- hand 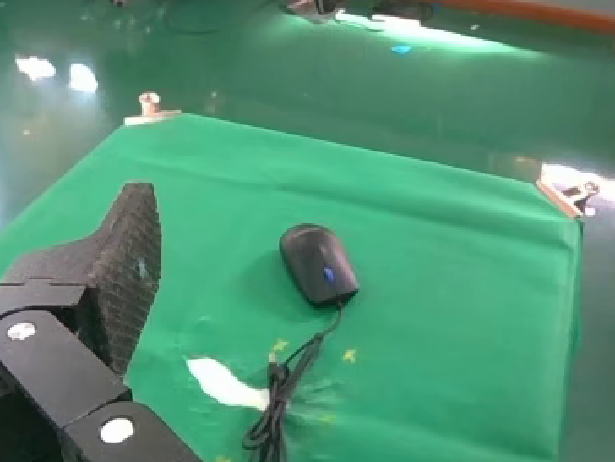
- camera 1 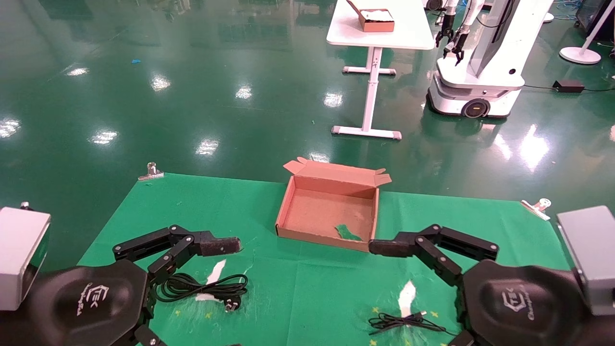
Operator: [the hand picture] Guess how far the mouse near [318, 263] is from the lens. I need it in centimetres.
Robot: I'd estimate 70.9 cm.
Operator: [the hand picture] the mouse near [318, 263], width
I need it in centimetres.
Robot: That'd be about 5.9 cm.
